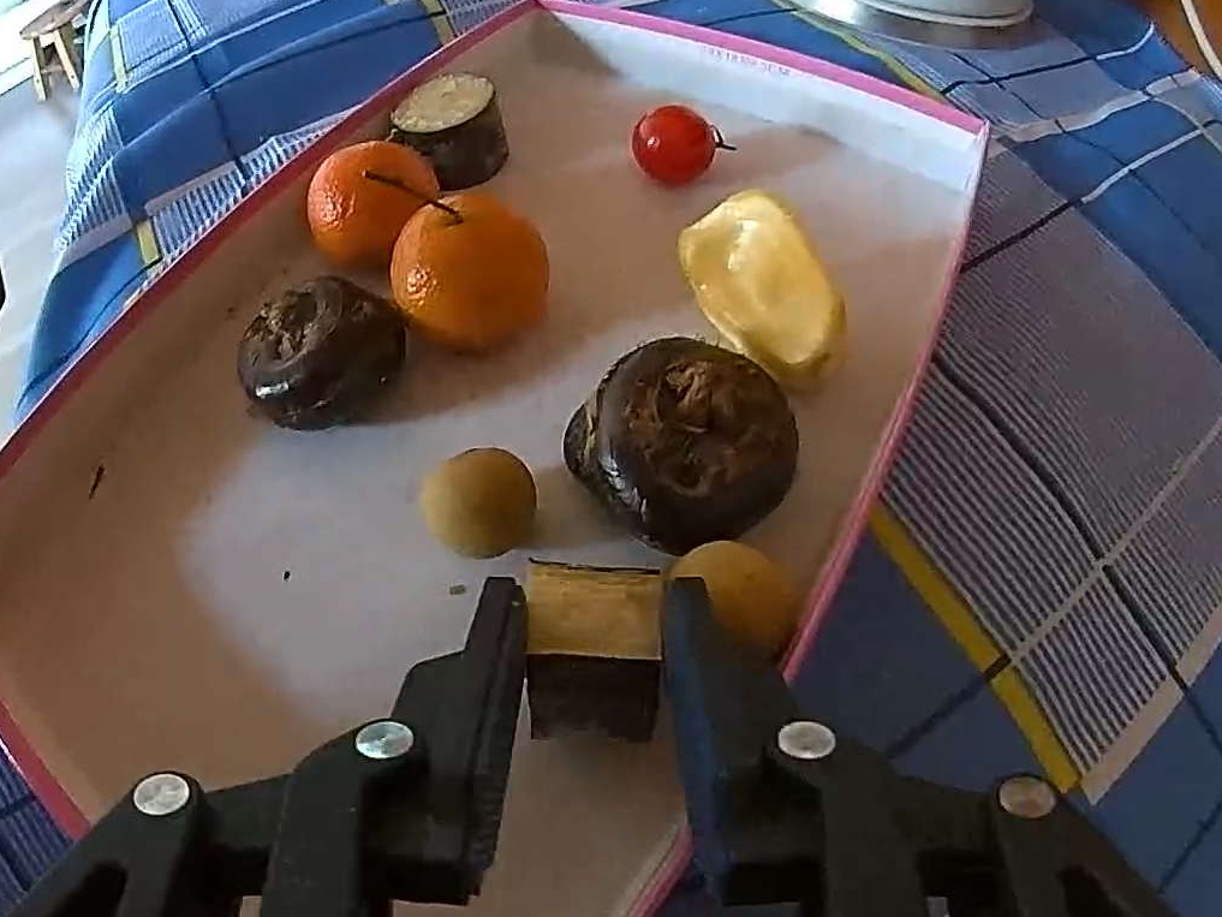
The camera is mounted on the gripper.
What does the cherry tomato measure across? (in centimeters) It measures about 2.8 cm.
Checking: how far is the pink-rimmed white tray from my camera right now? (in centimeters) 19.4 cm or so.
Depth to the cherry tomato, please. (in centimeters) That's 22.2 cm.
